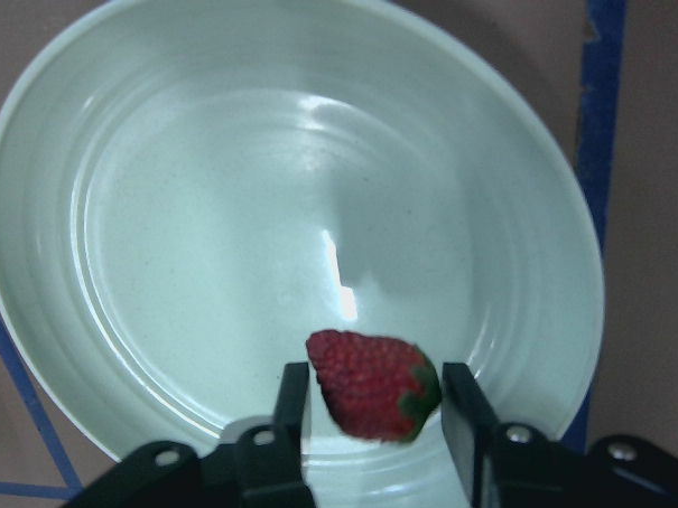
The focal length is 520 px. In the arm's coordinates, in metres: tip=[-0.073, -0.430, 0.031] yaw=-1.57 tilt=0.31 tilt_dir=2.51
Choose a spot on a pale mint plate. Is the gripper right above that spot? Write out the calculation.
Pale mint plate: at (226, 179)
Where the gripper would land: (377, 393)
Error right in the picture ≈ -0.053 m
Error up in the picture ≈ 0.057 m
Picture right, in the arm's axes = (cos(yaw), sin(yaw)) = (cos(-1.57), sin(-1.57)) = (0.001, -1.000)
Picture up, in the arm's axes = (-sin(yaw), cos(yaw)) = (1.000, 0.001)
Move = error right × picture right + error up × picture up = -0.053 × (0.001, -1.000) + 0.057 × (1.000, 0.001) = (0.057, 0.053) m
Target = tip + move = (-0.073, -0.430) + (0.057, 0.053) = (-0.016, -0.377) m
Length of the move = √(0.057² + 0.053²) = 0.078 m
Lined up (within 0.02 m)? 0.078 ≥ 0.02, so no
